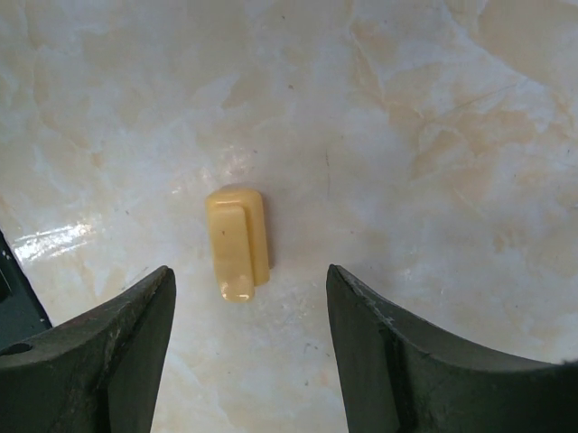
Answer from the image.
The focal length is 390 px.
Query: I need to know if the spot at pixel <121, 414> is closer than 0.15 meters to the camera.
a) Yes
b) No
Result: a)
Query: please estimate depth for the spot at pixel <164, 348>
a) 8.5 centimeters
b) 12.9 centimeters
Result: b)
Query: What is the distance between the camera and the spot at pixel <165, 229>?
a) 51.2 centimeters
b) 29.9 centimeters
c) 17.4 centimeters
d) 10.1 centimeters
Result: c)
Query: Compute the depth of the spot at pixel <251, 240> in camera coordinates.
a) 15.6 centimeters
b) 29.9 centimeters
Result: a)
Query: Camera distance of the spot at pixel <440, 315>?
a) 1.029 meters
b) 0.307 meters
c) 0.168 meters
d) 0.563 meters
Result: c)
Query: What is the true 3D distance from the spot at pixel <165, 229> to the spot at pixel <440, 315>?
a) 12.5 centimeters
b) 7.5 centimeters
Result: a)
